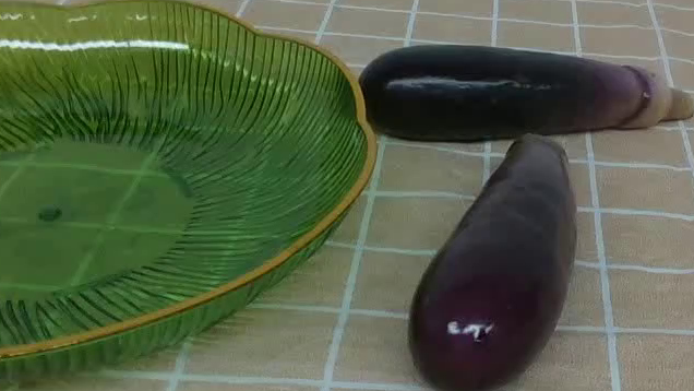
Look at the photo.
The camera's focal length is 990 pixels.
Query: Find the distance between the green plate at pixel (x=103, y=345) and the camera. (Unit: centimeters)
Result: 27.2 centimeters.
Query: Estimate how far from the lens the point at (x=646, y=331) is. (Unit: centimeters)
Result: The point at (x=646, y=331) sits about 31.0 centimeters away.
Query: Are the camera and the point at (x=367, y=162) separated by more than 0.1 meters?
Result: yes
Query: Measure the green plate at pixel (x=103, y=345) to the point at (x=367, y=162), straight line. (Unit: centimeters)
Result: Estimated: 10.6 centimeters.
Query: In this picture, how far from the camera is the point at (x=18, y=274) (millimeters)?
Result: Its depth is about 340 millimeters.
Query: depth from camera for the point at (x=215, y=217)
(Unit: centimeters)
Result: Close to 36.3 centimeters.
